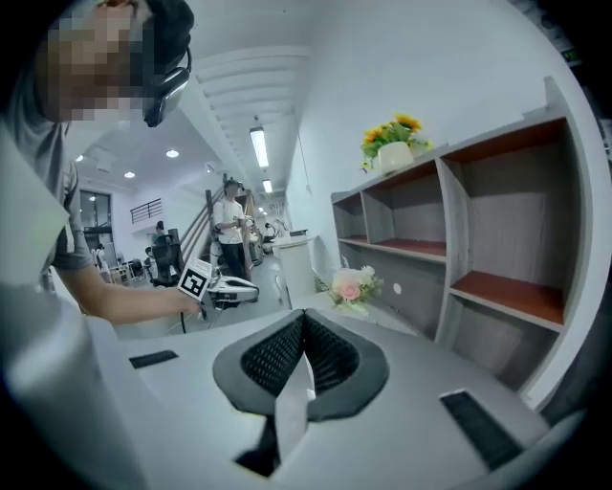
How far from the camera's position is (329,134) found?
915mm

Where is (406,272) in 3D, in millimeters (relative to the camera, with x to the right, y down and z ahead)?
(387, 123, 489)

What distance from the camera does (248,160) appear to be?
2.865 m

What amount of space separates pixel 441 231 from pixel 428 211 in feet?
0.228

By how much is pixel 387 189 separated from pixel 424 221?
186mm

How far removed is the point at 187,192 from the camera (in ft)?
9.932

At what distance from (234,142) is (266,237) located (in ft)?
8.944

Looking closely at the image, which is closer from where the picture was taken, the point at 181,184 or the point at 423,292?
the point at 423,292

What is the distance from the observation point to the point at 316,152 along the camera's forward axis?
1.229 m

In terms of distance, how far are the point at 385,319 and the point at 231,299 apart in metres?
0.599

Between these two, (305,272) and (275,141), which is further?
(275,141)

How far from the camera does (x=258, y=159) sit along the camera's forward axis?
236.2 centimetres

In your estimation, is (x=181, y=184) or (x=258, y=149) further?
(x=181, y=184)

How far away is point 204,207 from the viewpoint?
375.0cm

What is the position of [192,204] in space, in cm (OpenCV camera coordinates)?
(-301.2, -95.7, 319.8)

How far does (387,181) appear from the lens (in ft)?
1.255

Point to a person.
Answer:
[230, 229]

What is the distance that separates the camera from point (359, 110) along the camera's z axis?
0.543 meters
